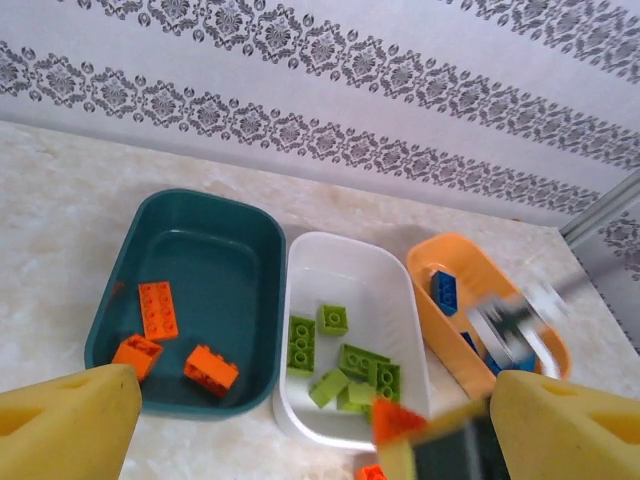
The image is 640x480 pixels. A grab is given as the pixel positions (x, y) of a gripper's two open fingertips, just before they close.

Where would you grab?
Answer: [[184, 355], [237, 392]]

